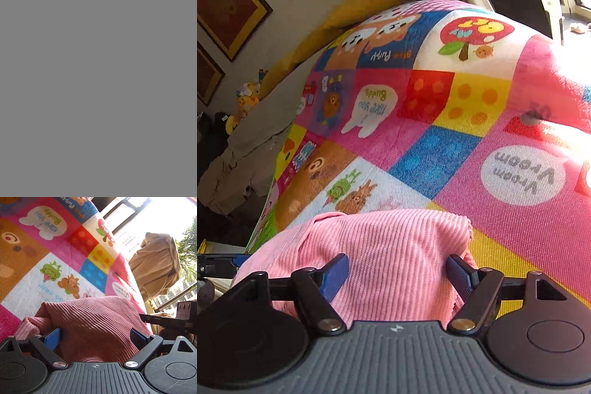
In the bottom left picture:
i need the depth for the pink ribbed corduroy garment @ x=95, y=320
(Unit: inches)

approx. 5.5 in

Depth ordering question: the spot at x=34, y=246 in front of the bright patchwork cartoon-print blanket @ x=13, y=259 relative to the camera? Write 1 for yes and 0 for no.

0

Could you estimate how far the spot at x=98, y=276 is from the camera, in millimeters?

approx. 385 mm

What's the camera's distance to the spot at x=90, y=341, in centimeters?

approx. 13.3 cm

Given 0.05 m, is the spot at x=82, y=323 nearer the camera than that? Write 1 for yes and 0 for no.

0

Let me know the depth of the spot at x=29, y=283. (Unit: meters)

approx. 0.191 m

